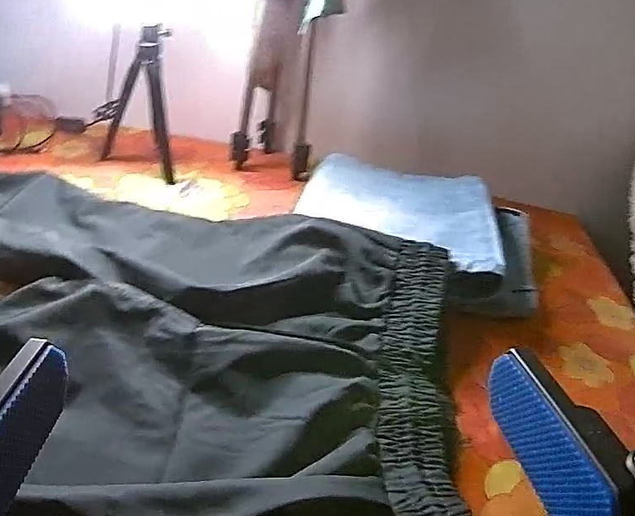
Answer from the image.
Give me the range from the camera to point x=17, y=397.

~8.3 cm

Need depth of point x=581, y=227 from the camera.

~74.5 cm

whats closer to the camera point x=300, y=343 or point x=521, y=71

Point x=300, y=343

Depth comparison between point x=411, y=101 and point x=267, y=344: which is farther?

Point x=411, y=101

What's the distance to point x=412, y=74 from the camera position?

~66.3 cm

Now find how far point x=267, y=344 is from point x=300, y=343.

~2.2 cm

